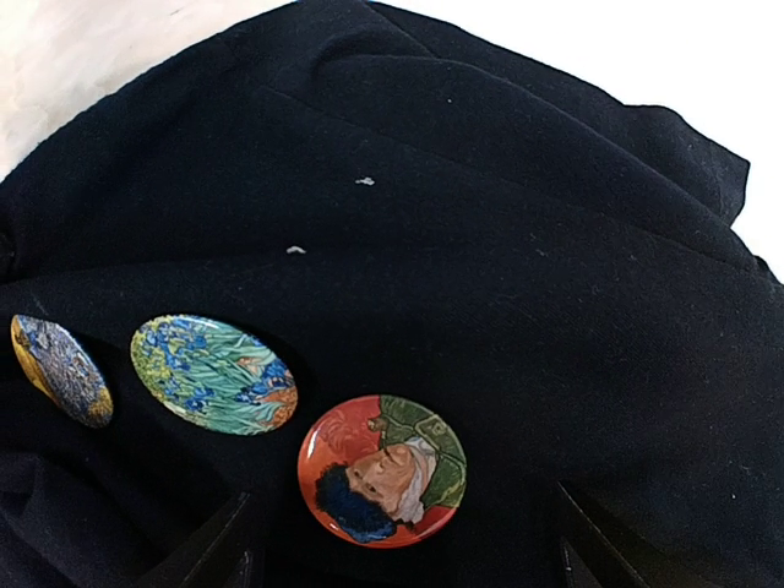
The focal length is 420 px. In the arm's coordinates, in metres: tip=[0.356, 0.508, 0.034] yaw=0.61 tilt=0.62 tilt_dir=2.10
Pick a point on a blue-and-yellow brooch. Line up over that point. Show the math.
Blue-and-yellow brooch: at (60, 368)
Spot straight below the gripper: (398, 503)
Error right in the picture ≈ -0.101 m
Error up in the picture ≈ 0.033 m
Picture right, in the arm's axes = (cos(yaw), sin(yaw)) = (cos(0.61), sin(0.61)) = (0.820, 0.573)
Picture up, in the arm's axes = (-sin(yaw), cos(yaw)) = (-0.573, 0.820)
Move = error right × picture right + error up × picture up = -0.101 × (0.820, 0.573) + 0.033 × (-0.573, 0.820) = (-0.102, -0.031) m
New position = tip + move = (0.356, 0.508) + (-0.102, -0.031) = (0.254, 0.477) m
Distance to move = √((-0.102)² + (-0.031)²) = 0.107 m
Already lined up (within 0.02 m)? 0.107 ≥ 0.02, so no
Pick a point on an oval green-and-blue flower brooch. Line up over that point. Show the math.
Oval green-and-blue flower brooch: at (214, 374)
Spot straight below the gripper: (398, 503)
Error right in the picture ≈ -0.046 m
Error up in the picture ≈ 0.034 m
Picture right, in the arm's axes = (cos(yaw), sin(yaw)) = (cos(0.61), sin(0.61)) = (0.820, 0.573)
Picture up, in the arm's axes = (-sin(yaw), cos(yaw)) = (-0.573, 0.820)
Move = error right × picture right + error up × picture up = -0.046 × (0.820, 0.573) + 0.034 × (-0.573, 0.820) = (-0.057, 0.002) m
New position = tip + move = (0.356, 0.508) + (-0.057, 0.002) = (0.299, 0.510) m
Distance to move = √((-0.057)² + 0.002²) = 0.057 m
Already lined up (within 0.02 m)? 0.057 ≥ 0.02, so no
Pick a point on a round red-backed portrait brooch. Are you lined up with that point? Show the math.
Round red-backed portrait brooch: at (382, 472)
Spot straight below the gripper: (398, 503)
Error right in the picture ≈ -0.005 m
Error up in the picture ≈ 0.009 m
Picture right, in the arm's axes = (cos(yaw), sin(yaw)) = (cos(0.61), sin(0.61)) = (0.820, 0.573)
Picture up, in the arm's axes = (-sin(yaw), cos(yaw)) = (-0.573, 0.820)
Move = error right × picture right + error up × picture up = -0.005 × (0.820, 0.573) + 0.009 × (-0.573, 0.820) = (-0.009, 0.005) m
New position = tip + move = (0.356, 0.508) + (-0.009, 0.005) = (0.347, 0.513) m
Distance to move = √((-0.009)² + 0.005²) = 0.010 m
Lined up (within 0.02 m)? 0.010 < 0.02, so yes
